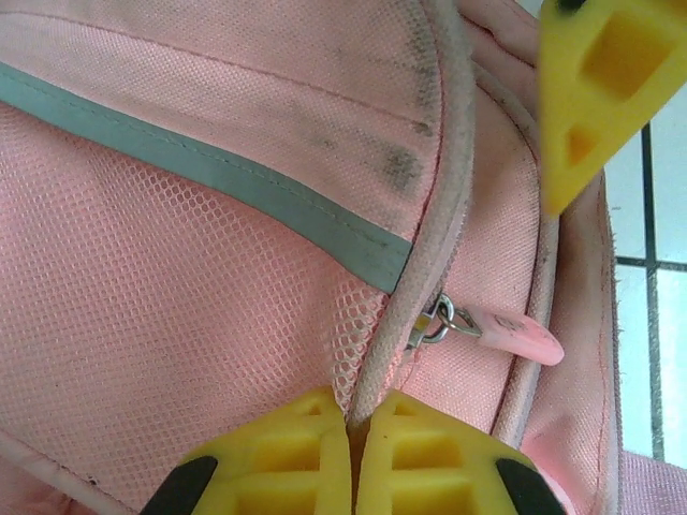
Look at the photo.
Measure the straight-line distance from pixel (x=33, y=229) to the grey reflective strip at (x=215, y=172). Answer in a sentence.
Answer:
The distance from pixel (x=33, y=229) to the grey reflective strip at (x=215, y=172) is 0.059 m.
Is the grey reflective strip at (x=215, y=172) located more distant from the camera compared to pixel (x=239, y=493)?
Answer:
yes
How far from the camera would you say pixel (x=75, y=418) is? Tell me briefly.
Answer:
From the lens, pixel (x=75, y=418) is about 0.114 m away.
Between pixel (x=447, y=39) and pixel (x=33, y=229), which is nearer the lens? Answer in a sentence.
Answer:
When pixel (x=33, y=229) and pixel (x=447, y=39) are compared by distance to the camera, the closer is pixel (x=447, y=39).
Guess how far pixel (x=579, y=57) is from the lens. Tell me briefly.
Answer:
The camera depth at pixel (x=579, y=57) is 0.071 m.
